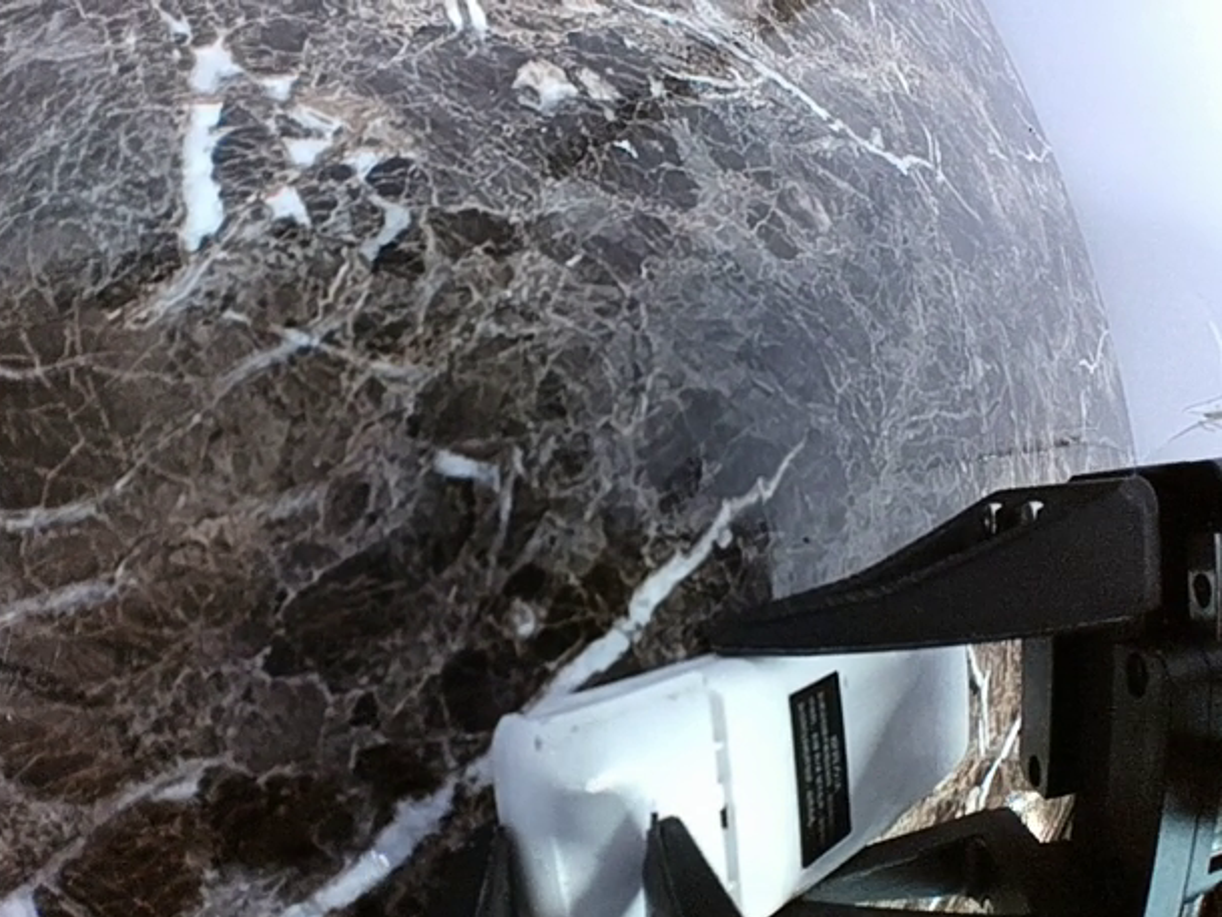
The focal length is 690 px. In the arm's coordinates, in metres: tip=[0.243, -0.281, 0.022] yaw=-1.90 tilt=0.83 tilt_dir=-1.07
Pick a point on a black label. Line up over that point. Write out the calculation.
Black label: at (813, 707)
Going straight down, the gripper lands at: (579, 848)
Error right in the picture ≈ 0.052 m
Error up in the picture ≈ 0.016 m
Picture right, in the arm's axes = (cos(yaw), sin(yaw)) = (cos(-1.90), sin(-1.90)) = (-0.323, -0.946)
Picture up, in the arm's axes = (-sin(yaw), cos(yaw)) = (0.946, -0.323)
Move = error right × picture right + error up × picture up = 0.052 × (-0.323, -0.946) + 0.016 × (0.946, -0.323) = (-0.002, -0.054) m
Target = tip + move = (0.243, -0.281) + (-0.002, -0.054) = (0.241, -0.335) m
Distance to move = √((-0.002)² + (-0.054)²) = 0.054 m
Already lined up (within 0.02 m)? 0.054 ≥ 0.02, so no
